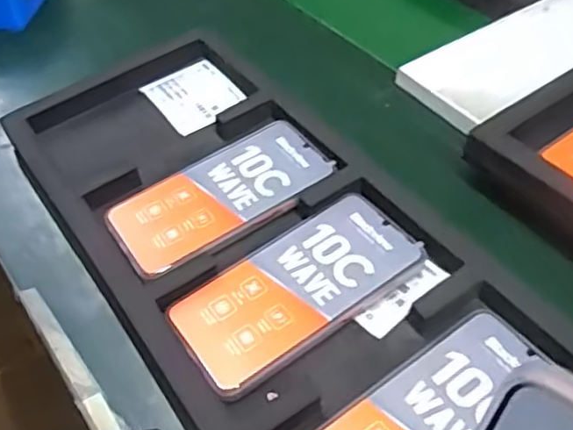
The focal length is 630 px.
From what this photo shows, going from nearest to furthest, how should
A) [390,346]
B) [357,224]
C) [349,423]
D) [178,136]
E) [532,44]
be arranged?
[349,423] → [390,346] → [357,224] → [178,136] → [532,44]

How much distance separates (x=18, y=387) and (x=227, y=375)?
0.566m

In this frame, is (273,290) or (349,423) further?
(273,290)

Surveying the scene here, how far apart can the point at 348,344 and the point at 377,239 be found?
0.080 metres

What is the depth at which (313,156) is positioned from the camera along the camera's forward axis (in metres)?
0.509

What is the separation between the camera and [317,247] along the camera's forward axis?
0.453 metres

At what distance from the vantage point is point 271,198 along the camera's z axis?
19.04 inches

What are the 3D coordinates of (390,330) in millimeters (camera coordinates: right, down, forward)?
(67, 75, 428)

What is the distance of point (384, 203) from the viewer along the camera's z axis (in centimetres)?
47.8

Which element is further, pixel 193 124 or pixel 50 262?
pixel 193 124

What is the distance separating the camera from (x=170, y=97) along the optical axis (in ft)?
1.898

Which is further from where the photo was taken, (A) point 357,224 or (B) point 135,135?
(B) point 135,135

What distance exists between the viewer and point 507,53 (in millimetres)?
606

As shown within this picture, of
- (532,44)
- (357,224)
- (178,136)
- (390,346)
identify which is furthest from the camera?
(532,44)

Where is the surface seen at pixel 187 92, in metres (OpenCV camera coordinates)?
(-0.094, -0.115, 0.585)

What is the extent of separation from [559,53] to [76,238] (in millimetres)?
465

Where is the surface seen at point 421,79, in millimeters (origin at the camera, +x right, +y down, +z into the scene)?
(118, -120, 574)

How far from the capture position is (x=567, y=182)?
1.524ft

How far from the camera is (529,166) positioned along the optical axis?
0.474m

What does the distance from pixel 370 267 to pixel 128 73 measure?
0.299 meters

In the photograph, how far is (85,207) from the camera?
48.2 cm

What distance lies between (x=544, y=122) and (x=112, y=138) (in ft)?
1.145

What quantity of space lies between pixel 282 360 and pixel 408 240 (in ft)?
0.410
